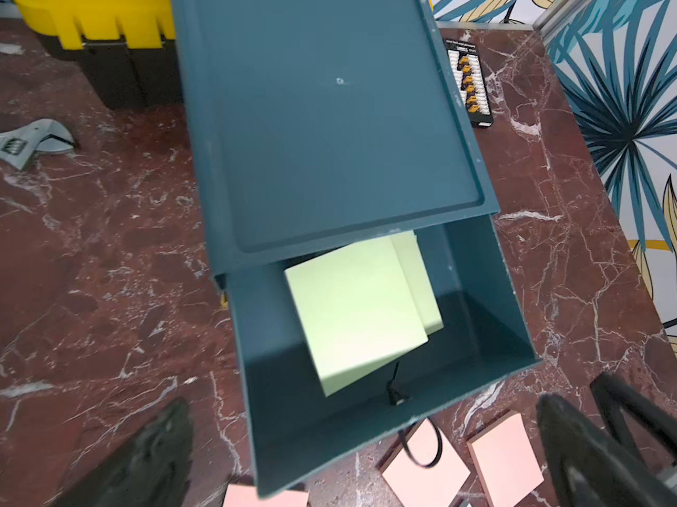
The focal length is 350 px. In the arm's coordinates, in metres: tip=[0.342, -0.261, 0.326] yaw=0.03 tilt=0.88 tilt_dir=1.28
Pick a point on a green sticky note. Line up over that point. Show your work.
Green sticky note: at (351, 292)
Where the gripper would land: (278, 375)
Error right in the image ≈ 0.039 m
Error up in the image ≈ 0.048 m
Image right, in the arm's axes = (cos(yaw), sin(yaw)) = (cos(0.03), sin(0.03)) = (1.000, 0.030)
Image up, in the arm's axes = (-sin(yaw), cos(yaw)) = (-0.030, 1.000)
Move = error right * image right + error up * image up = 0.039 * (1.000, 0.030) + 0.048 * (-0.030, 1.000) = (0.038, 0.049) m
New position = tip + move = (0.342, -0.261) + (0.038, 0.049) = (0.380, -0.212) m
Length of the move = sqrt(0.038^2 + 0.049^2) = 0.062 m
Lined up to begin with (within 0.02 m)? 0.062 >= 0.02, so no
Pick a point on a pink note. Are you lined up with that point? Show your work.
Pink note: at (501, 452)
Where the gripper would land: (278, 375)
Error right in the image ≈ 0.289 m
Error up in the image ≈ -0.092 m
Image right, in the arm's axes = (cos(yaw), sin(yaw)) = (cos(0.03), sin(0.03)) = (1.000, 0.030)
Image up, in the arm's axes = (-sin(yaw), cos(yaw)) = (-0.030, 1.000)
Move = error right * image right + error up * image up = 0.289 * (1.000, 0.030) + (-0.092) * (-0.030, 1.000) = (0.292, -0.083) m
New position = tip + move = (0.342, -0.261) + (0.292, -0.083) = (0.634, -0.344) m
Length of the move = sqrt(0.292^2 + (-0.083)^2) = 0.304 m
Lined up (within 0.02 m)? 0.304 >= 0.02, so no
